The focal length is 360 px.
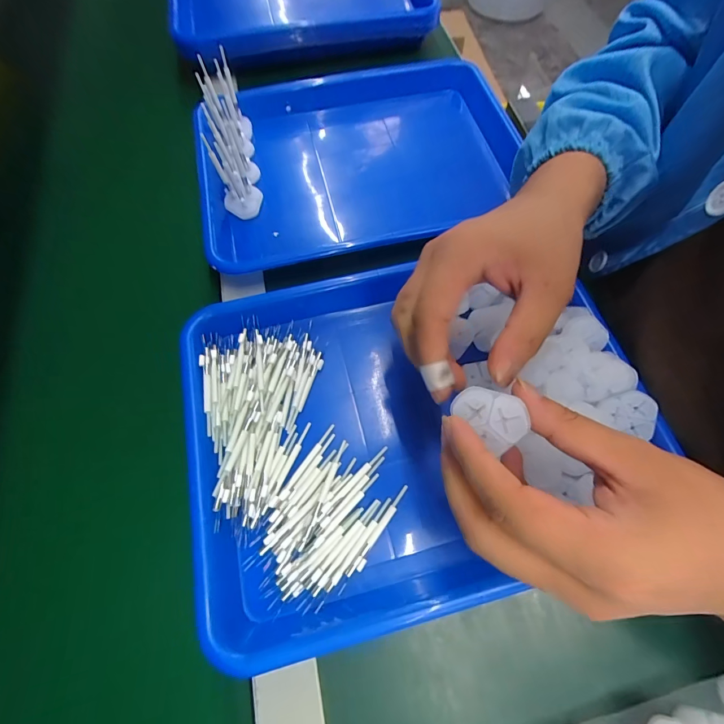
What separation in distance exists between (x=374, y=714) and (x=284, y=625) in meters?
0.080

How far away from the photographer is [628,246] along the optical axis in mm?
301

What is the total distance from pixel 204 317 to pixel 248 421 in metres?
0.094

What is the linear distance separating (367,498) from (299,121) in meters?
0.421

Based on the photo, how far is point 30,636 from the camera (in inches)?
22.66

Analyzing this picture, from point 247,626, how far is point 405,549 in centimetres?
11.0

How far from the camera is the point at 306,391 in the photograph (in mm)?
289

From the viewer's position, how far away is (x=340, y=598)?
0.234m

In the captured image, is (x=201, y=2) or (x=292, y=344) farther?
(x=201, y=2)

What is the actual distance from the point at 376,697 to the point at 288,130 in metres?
0.530

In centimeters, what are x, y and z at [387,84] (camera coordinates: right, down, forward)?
(3.0, -32.9, 42.8)

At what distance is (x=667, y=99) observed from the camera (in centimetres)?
25.6

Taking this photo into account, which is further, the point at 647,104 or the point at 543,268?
the point at 647,104

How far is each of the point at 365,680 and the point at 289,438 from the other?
0.172 meters

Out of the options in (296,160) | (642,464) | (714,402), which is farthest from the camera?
(296,160)

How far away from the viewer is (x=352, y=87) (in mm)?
422

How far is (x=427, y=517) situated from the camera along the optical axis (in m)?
0.261

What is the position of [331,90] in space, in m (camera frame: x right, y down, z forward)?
(-0.036, -0.315, 0.417)

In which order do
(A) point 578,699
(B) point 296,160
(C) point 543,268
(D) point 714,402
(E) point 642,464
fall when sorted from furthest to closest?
(B) point 296,160, (D) point 714,402, (A) point 578,699, (C) point 543,268, (E) point 642,464

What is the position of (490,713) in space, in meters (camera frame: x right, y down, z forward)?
(0.079, 0.217, 0.222)

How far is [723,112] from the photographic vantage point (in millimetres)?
211

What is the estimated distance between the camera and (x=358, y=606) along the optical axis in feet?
0.756
